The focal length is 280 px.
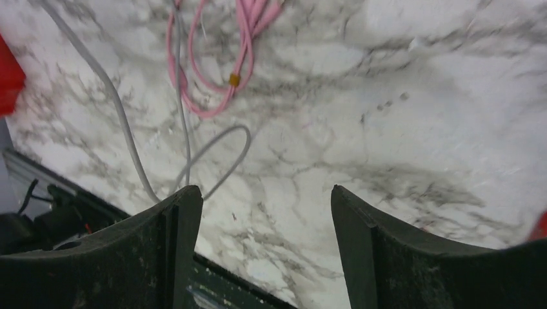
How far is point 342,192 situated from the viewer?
129 millimetres

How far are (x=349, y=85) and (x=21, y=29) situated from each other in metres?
0.525

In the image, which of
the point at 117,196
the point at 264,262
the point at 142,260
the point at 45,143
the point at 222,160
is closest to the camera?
the point at 142,260

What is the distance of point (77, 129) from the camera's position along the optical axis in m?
0.455

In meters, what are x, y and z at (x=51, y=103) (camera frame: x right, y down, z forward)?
(-0.379, -0.090, 0.468)

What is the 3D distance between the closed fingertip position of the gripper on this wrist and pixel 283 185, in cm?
14.5

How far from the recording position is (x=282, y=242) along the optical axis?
320 millimetres

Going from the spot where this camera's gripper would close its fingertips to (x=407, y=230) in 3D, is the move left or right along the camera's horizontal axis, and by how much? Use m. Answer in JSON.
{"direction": "right", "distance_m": 0.046}

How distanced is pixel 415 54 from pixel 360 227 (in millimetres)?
158

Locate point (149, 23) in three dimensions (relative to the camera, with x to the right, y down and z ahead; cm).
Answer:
(-14.0, -14.8, 30.8)

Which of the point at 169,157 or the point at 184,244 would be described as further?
the point at 169,157

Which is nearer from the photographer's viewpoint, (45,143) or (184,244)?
(184,244)

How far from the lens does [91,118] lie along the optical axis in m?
0.425

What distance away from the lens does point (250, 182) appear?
313mm

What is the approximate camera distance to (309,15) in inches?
8.86

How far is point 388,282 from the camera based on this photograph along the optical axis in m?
0.073

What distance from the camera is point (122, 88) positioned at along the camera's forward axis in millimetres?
366

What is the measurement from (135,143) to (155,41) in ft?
0.491

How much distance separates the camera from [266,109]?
0.273 meters

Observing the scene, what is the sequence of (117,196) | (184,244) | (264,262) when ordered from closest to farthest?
(184,244), (264,262), (117,196)

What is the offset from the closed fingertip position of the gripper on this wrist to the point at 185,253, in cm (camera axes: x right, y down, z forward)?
(-3.4, 2.4, -2.7)

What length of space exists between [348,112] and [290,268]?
0.646 feet

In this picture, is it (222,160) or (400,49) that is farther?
(222,160)

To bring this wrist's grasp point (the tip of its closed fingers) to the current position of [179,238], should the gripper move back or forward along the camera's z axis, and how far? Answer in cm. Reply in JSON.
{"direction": "back", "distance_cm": 3.5}

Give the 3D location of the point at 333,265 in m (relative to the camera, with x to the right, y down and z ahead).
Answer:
(0.062, 0.116, 0.296)

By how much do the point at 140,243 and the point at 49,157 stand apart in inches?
23.92

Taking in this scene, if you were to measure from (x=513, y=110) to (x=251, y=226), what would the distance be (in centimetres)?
26.6
